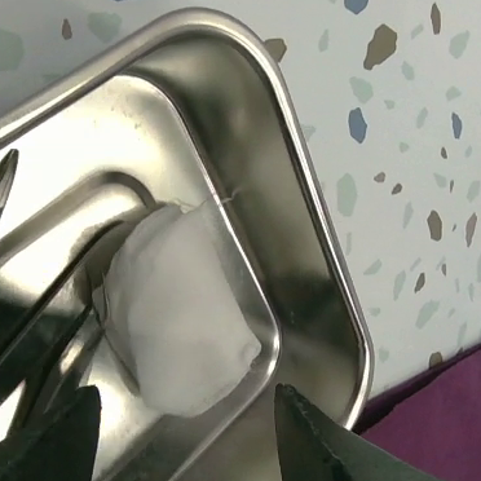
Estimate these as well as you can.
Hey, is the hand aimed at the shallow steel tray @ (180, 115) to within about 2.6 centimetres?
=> No.
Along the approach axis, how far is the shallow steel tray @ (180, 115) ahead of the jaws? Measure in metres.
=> 0.082 metres.
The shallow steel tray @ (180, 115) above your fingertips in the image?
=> Yes.
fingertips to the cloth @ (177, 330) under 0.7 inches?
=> No.
